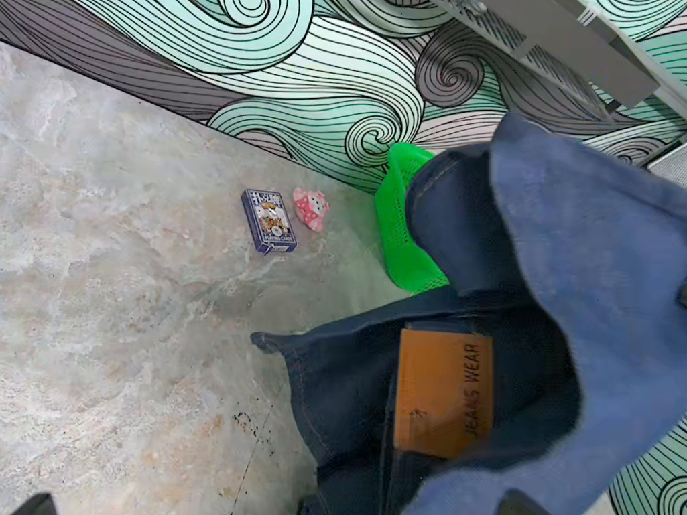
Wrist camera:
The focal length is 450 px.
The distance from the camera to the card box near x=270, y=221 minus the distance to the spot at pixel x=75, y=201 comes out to 5.8 inches.
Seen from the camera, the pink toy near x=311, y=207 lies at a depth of 26.3 inches.
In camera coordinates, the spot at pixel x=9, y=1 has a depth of 20.6 inches.
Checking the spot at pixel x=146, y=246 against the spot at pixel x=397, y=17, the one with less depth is the spot at pixel x=146, y=246.
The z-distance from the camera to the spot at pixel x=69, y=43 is 22.7 inches.
